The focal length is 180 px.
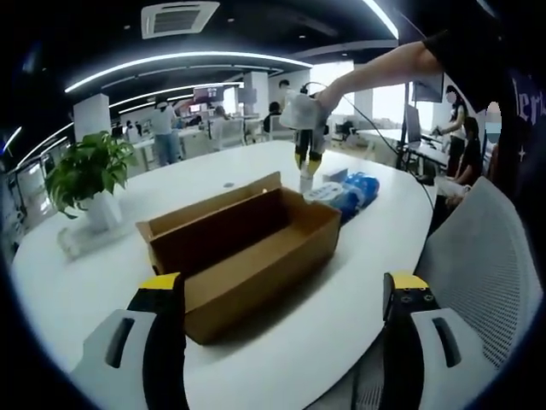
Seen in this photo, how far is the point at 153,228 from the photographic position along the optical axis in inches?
13.63

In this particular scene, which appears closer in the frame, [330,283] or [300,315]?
[300,315]

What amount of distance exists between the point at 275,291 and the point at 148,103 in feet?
23.416

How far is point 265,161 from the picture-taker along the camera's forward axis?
87.4 cm

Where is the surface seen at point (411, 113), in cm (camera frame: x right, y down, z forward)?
(78.1, -50.6, 77.9)

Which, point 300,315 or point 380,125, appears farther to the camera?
point 380,125

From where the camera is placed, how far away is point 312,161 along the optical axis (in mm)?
413

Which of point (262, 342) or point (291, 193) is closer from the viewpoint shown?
point (262, 342)

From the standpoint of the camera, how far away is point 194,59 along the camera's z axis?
3.431 meters

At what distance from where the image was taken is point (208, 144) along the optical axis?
118.68 inches

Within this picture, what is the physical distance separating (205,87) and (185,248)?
141.72 inches

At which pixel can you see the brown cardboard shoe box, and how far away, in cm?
(247, 247), 34.7 cm

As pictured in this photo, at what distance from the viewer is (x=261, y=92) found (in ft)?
19.663

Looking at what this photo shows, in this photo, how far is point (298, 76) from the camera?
214.83 inches

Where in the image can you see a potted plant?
(89,176)

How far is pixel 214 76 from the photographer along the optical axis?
5.320 meters

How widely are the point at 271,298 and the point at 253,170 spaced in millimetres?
600

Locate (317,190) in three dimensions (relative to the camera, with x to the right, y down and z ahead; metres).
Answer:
(0.089, -0.019, 0.427)

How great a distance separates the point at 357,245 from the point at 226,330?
28.9 cm
